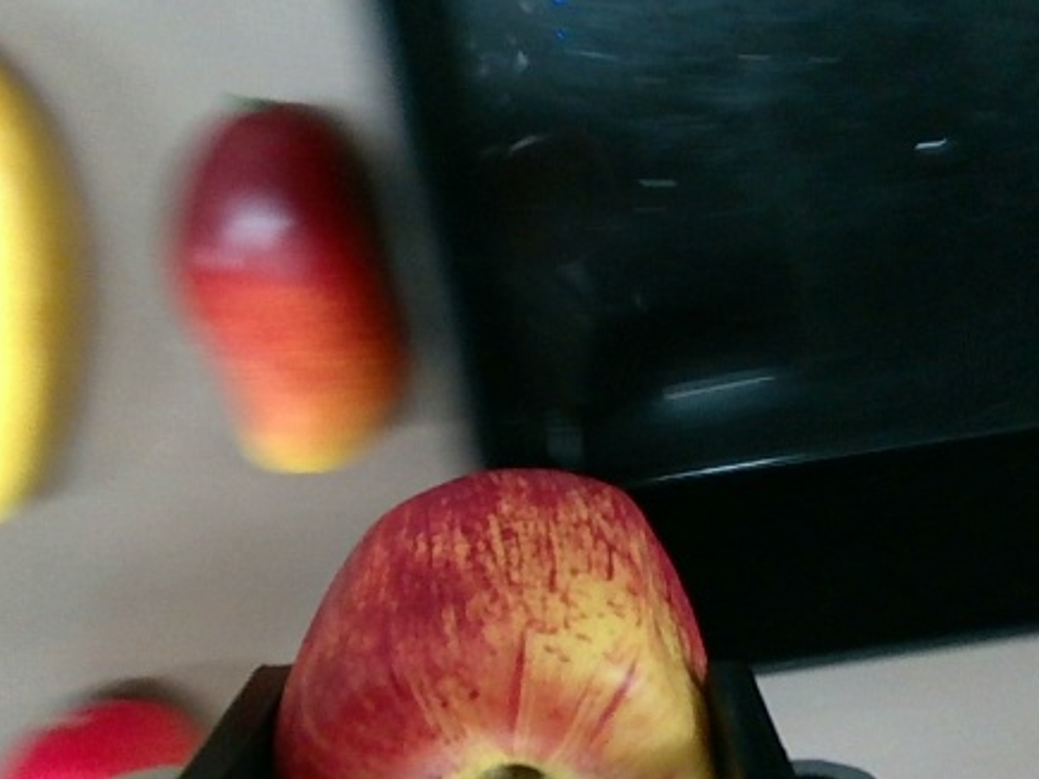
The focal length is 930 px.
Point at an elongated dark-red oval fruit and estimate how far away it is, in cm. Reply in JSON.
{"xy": [285, 280], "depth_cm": 26.5}
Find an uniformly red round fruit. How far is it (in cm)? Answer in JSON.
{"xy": [84, 761], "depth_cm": 34.5}
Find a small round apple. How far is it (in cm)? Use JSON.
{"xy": [498, 715], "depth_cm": 13.0}
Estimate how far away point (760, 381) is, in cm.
33.8
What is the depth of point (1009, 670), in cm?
39.2
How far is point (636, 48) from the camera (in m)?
0.295
